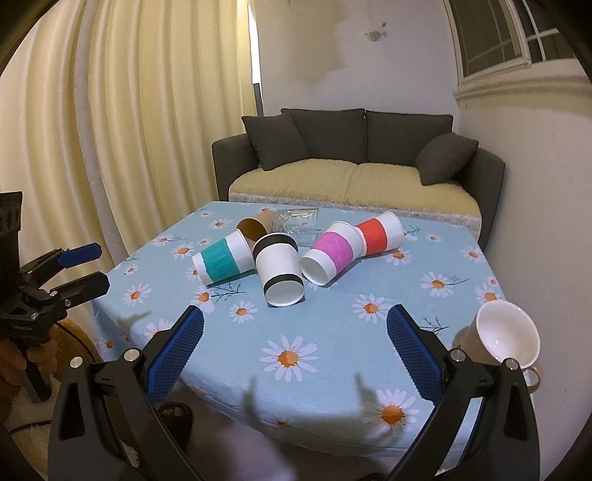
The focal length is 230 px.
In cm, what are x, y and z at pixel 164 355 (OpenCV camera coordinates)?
(-4.9, 4.2, 6.9)

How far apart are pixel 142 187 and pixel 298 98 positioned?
116.1cm

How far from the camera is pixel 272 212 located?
0.475 metres

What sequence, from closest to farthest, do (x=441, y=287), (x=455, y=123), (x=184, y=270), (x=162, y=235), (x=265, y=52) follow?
(x=441, y=287), (x=184, y=270), (x=162, y=235), (x=455, y=123), (x=265, y=52)

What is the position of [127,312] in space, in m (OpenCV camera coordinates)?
(-0.283, 0.113, 0.300)

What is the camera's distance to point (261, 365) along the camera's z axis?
0.758 feet

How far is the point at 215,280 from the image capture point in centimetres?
34.6

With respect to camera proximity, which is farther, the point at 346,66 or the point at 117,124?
the point at 346,66

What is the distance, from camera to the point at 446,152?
76.2 cm

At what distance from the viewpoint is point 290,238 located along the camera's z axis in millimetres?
349

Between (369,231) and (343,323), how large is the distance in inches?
6.61

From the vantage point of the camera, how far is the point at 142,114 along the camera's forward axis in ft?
2.356

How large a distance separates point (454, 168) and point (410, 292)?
2.618 ft

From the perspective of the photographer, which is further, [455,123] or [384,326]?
[455,123]

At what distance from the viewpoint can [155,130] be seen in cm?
83.6

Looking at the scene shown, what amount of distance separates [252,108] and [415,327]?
183.5 cm

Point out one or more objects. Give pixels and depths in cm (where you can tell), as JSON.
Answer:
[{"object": "pink-banded cup", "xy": [330, 254], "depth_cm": 32.5}, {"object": "black-banded cup", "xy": [279, 273], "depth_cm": 29.1}, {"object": "red-banded cup", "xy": [379, 232], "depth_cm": 36.9}, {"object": "white ceramic cup", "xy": [499, 342]}, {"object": "brown cup", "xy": [255, 225], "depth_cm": 45.2}, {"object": "teal-banded cup", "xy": [221, 262], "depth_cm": 33.9}]

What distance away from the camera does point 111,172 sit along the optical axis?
2.230 ft
